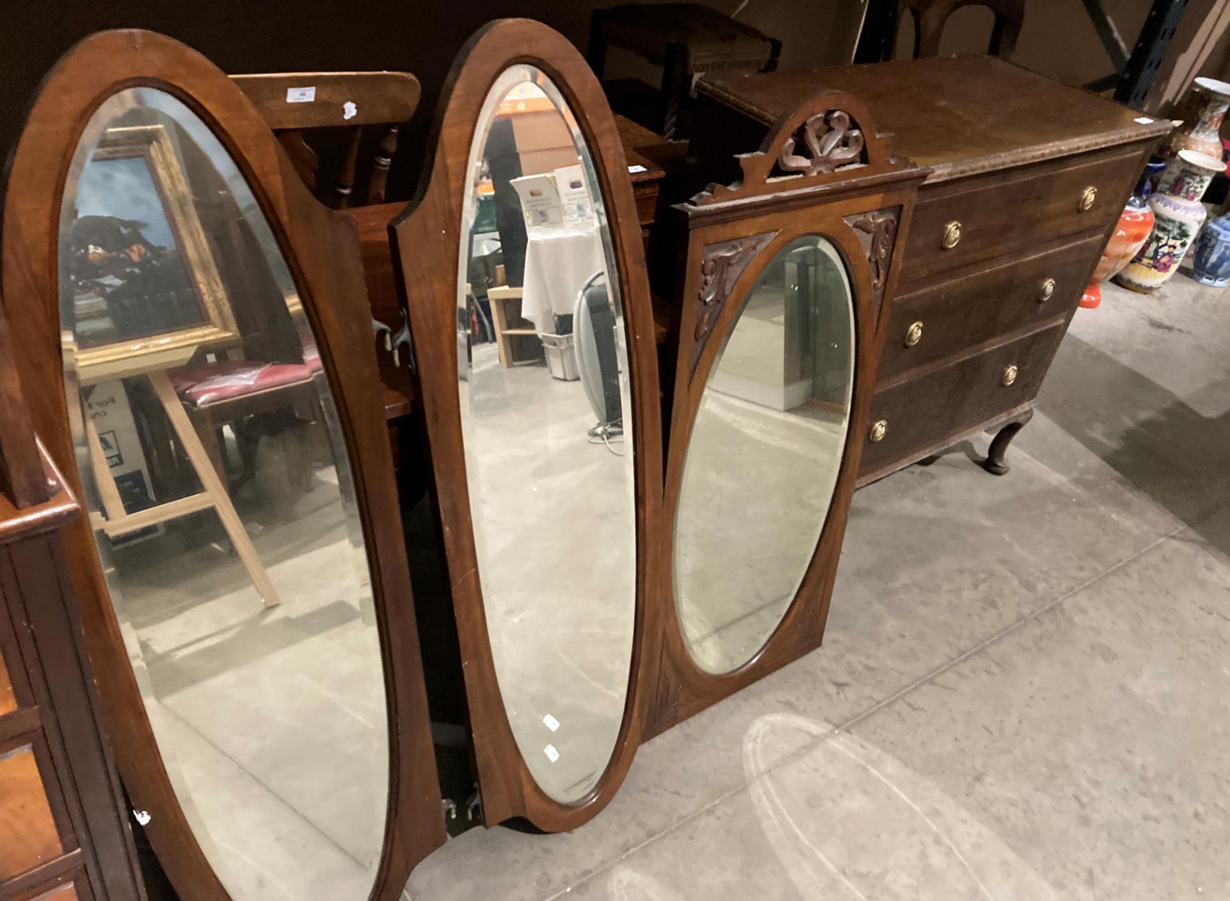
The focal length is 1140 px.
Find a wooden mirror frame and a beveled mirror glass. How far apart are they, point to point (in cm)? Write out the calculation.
Wooden mirror frame: at (446, 402), depth ~ 147.6 cm
Beveled mirror glass: at (546, 430), depth ~ 164.4 cm
Difference across the image ~ 12.5 cm
Depth difference = 164.4 - 147.6 = 16.8 cm
Total distance = sqrt(difference across the image**2 + depth difference**2) = sqrt(12.5**2 + 16.8**2) = 20.9 cm
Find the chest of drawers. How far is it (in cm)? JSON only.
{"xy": [966, 231], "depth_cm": 209.6}
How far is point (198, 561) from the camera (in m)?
1.407
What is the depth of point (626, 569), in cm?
181.2
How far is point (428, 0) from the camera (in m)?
2.616
